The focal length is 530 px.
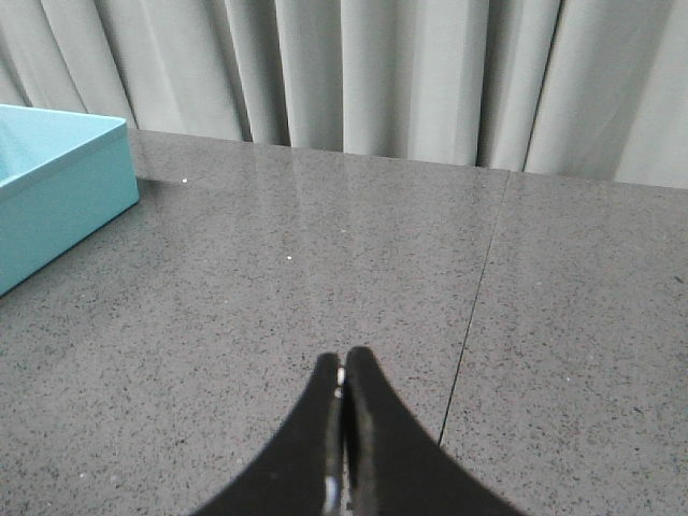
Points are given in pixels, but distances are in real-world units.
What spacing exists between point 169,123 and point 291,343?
547 millimetres

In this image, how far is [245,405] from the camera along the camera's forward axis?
1.274 feet

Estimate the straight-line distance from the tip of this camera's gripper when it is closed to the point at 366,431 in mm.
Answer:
36

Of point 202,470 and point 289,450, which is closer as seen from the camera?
point 289,450

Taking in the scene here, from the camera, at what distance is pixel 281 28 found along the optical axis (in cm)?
69.7

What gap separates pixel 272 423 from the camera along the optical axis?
375 mm

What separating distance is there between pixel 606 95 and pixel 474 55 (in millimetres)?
163

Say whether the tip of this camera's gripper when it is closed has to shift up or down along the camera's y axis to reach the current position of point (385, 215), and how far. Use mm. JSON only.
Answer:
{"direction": "up", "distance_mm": 66}

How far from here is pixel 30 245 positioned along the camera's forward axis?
52.2 cm

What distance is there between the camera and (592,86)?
614 millimetres

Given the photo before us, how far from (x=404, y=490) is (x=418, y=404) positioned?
1.087ft

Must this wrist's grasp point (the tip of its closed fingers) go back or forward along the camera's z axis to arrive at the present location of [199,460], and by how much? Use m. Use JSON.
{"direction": "forward", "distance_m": 0.236}

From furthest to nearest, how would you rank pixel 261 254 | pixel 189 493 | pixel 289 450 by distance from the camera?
pixel 261 254 > pixel 189 493 > pixel 289 450

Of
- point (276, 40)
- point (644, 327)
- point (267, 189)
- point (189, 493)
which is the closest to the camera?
point (189, 493)

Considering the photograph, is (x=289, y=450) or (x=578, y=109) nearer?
(x=289, y=450)

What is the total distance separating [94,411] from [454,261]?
33.8 cm

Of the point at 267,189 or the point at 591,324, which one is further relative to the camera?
the point at 267,189

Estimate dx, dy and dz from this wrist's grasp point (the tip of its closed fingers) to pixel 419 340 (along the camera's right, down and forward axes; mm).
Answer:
(62, 46, 319)

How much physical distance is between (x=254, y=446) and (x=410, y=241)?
27.6cm

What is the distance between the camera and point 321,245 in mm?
559

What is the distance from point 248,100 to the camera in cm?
77.7

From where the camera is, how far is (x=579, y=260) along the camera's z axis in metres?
0.516

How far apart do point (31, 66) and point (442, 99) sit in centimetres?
67.0

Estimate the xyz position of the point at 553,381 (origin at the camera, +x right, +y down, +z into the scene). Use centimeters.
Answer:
(15.7, 10.0, 39.4)

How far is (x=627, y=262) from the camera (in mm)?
510

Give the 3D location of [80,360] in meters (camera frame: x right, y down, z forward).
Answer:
(-0.212, 0.094, 0.435)

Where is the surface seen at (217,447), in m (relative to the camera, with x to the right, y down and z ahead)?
(-0.083, 0.136, 0.360)
